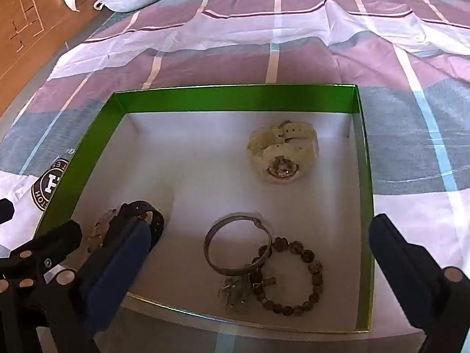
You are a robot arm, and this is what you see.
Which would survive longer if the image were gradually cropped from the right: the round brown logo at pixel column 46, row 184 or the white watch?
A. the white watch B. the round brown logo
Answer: B. the round brown logo
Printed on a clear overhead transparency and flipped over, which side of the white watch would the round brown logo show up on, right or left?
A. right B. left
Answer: A. right
